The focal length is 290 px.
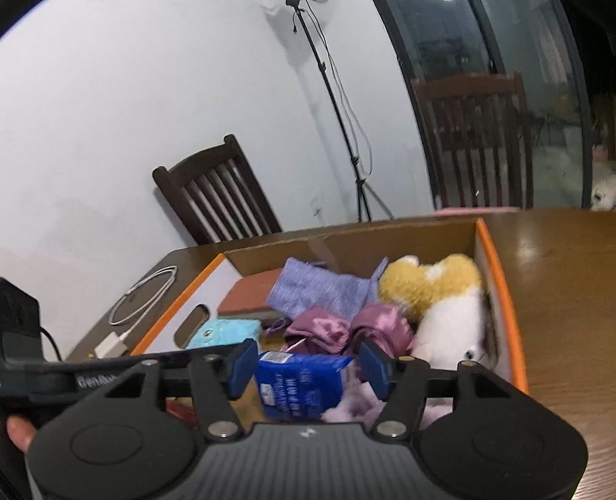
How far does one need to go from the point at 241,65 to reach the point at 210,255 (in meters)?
1.008

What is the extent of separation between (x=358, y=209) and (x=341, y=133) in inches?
19.68

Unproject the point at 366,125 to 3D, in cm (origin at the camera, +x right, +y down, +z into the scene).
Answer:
(34.3, -90.4, 149.6)

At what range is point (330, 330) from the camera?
23.2 centimetres

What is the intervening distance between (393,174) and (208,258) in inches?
55.92

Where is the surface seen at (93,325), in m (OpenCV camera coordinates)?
(-0.530, 0.118, 0.551)

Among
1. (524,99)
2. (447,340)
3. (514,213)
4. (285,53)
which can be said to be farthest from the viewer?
(285,53)

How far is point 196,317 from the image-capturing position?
329 mm

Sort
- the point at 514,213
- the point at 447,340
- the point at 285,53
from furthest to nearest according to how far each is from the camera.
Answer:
1. the point at 285,53
2. the point at 514,213
3. the point at 447,340

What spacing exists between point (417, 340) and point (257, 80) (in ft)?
4.589

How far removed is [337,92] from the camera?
138.2 centimetres

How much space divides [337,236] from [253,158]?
963mm

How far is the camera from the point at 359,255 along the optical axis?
31.4 centimetres

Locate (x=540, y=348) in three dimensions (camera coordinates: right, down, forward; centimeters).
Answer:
(19.6, 6.0, 17.7)

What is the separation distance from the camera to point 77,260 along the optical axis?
1.701 ft

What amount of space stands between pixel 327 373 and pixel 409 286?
0.106 m

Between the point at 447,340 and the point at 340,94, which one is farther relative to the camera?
the point at 340,94

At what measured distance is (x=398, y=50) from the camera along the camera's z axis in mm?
1186

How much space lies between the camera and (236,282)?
38.4 centimetres

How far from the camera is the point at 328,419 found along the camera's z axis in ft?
0.485

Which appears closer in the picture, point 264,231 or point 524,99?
point 524,99

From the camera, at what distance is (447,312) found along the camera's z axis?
193mm

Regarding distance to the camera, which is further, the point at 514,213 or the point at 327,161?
the point at 327,161
